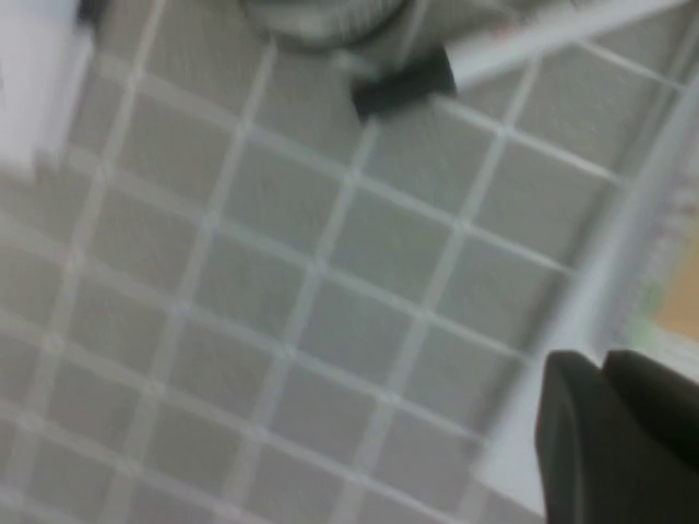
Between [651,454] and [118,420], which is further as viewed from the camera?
[118,420]

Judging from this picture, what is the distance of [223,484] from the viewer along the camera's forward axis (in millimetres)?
300

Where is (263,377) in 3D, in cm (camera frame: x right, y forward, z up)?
(-3.4, 28.8, -4.7)

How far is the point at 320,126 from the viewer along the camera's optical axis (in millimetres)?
265

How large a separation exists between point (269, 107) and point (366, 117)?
4.0 cm

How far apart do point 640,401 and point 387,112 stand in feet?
0.60

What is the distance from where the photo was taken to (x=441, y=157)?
25.9 centimetres

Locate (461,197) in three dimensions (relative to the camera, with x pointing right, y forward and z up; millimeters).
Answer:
(48, 261, 29)

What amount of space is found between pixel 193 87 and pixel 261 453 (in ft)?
0.53

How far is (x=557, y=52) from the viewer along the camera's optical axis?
0.25m

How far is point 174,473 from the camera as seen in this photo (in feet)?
0.99

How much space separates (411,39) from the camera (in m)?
0.26

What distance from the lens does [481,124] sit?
9.99 inches

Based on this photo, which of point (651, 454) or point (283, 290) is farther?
point (283, 290)

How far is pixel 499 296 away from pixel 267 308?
9.7 centimetres

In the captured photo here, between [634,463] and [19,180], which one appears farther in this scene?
[19,180]

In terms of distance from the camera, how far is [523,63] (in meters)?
0.25
